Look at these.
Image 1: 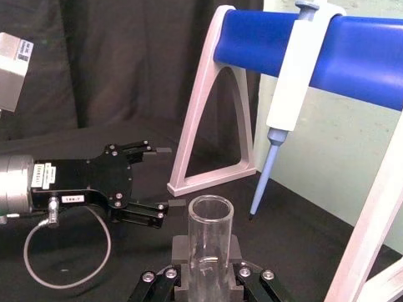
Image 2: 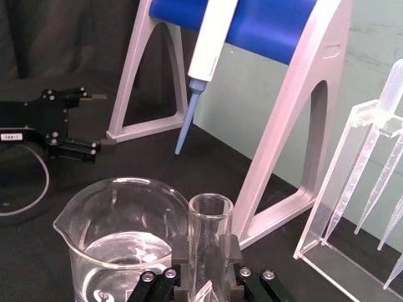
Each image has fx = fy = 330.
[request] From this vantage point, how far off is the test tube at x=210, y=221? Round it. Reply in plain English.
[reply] The range from the camera to the test tube at x=210, y=221 is 13 centimetres.
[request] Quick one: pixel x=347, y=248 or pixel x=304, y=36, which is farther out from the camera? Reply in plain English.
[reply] As for pixel x=304, y=36 and pixel x=347, y=248, the farther away is pixel x=347, y=248.
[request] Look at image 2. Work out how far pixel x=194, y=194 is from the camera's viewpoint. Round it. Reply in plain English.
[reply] Looking through the camera, pixel x=194, y=194 is about 47 centimetres away.
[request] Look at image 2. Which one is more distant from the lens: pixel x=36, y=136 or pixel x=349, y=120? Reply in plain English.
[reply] Looking at pixel x=36, y=136 and pixel x=349, y=120, the one further back is pixel x=36, y=136.
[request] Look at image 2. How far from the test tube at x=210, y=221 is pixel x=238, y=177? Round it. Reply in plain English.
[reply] Going straight from pixel x=238, y=177 to the test tube at x=210, y=221 covers 40 centimetres.
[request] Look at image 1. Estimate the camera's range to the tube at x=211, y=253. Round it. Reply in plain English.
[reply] The camera sees the tube at x=211, y=253 at a depth of 13 centimetres.
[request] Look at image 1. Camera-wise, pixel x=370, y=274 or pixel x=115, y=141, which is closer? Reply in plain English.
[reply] Comparing how far pixel x=370, y=274 and pixel x=115, y=141 are from the camera, the nearer is pixel x=370, y=274.
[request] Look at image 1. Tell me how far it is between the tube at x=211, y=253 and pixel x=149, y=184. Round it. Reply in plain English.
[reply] The distance separating the tube at x=211, y=253 and pixel x=149, y=184 is roughly 42 centimetres.
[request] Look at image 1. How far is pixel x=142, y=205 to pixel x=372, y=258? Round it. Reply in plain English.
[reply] Going straight from pixel x=142, y=205 to pixel x=372, y=258 covers 21 centimetres.
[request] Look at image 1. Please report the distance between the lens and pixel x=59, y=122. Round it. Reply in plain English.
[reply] Pixel x=59, y=122 has a depth from the camera of 71 centimetres.
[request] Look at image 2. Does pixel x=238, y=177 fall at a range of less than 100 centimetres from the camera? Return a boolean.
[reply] True
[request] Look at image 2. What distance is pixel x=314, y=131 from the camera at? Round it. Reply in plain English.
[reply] Measured from the camera, pixel x=314, y=131 is 40 centimetres away.
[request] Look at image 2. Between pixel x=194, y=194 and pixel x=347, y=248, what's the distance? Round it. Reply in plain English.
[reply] The estimated distance from pixel x=347, y=248 to pixel x=194, y=194 is 20 centimetres.
